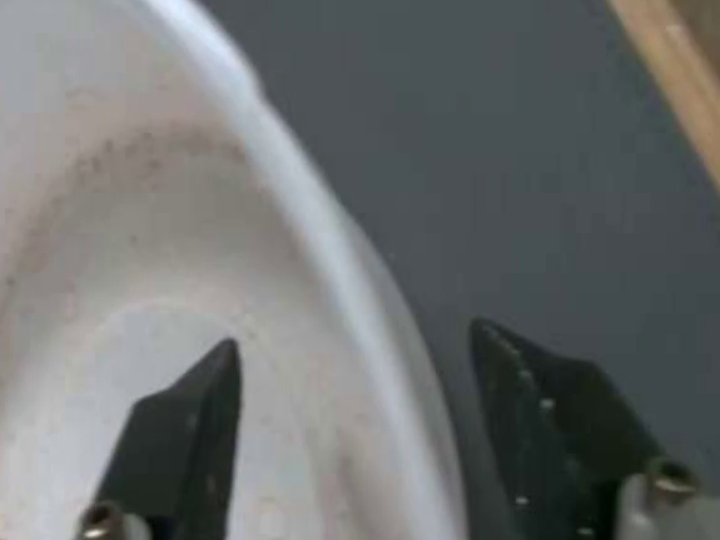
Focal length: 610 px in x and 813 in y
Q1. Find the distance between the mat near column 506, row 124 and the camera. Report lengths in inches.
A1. It's about 7.1 in away.

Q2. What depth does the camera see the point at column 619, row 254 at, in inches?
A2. Looks like 6.9 in.

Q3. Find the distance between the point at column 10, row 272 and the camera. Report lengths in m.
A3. Roughly 0.202 m from the viewpoint.

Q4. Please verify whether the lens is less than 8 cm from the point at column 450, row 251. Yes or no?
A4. no

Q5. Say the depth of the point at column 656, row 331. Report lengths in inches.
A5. It's roughly 6.8 in from the lens.

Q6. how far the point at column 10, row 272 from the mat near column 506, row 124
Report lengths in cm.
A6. About 16.7 cm apart.

